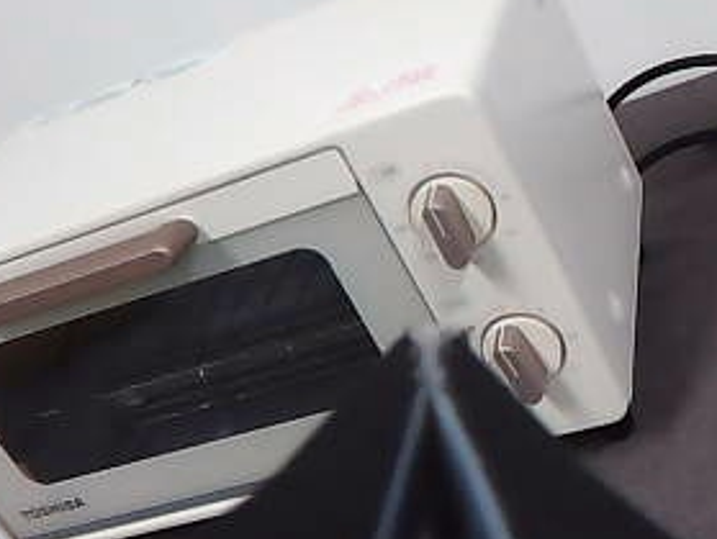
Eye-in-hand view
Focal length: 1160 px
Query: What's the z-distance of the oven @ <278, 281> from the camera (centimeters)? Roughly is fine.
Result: It's about 53 centimeters away.
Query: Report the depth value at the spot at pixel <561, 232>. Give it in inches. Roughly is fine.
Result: The spot at pixel <561, 232> sits about 20 inches away.
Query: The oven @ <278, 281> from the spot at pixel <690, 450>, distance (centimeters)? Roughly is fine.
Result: Close to 20 centimeters.
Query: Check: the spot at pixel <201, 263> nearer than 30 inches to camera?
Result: Yep
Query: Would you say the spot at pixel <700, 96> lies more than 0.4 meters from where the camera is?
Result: Yep
